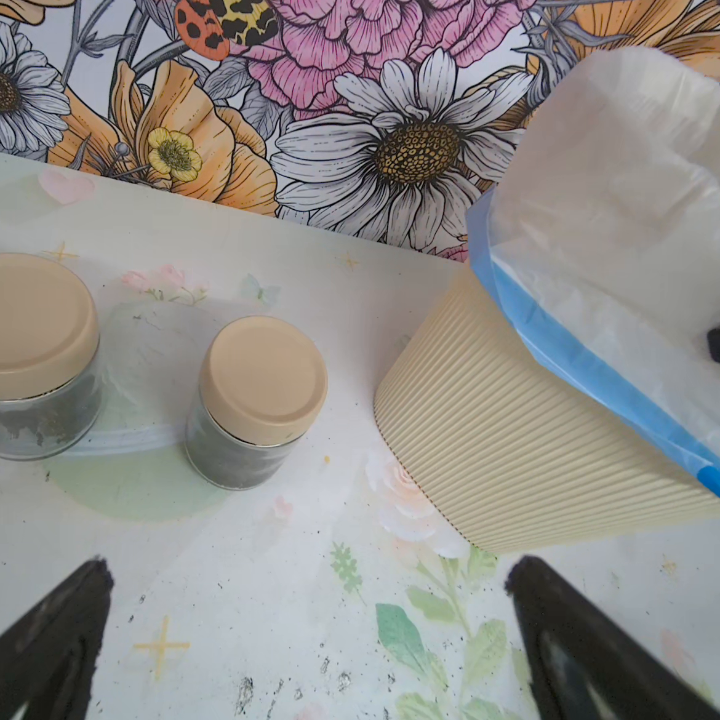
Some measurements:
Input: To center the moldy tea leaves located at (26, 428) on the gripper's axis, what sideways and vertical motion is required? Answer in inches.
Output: The sideways and vertical offset from the gripper's axis to the moldy tea leaves located at (26, 428) is 6.9 inches to the left and 2.5 inches down.
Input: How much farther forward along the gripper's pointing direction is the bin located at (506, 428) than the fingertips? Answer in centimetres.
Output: The bin located at (506, 428): 17.1 centimetres.
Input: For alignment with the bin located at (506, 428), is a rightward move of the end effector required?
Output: Yes.
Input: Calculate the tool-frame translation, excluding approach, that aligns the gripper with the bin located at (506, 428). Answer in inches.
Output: The alignment correction needed for the bin located at (506, 428) in the gripper's frame is 5.2 inches to the right and 3.4 inches down.
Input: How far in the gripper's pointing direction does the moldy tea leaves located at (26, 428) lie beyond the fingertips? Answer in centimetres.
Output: 14.0 centimetres along the approach axis.
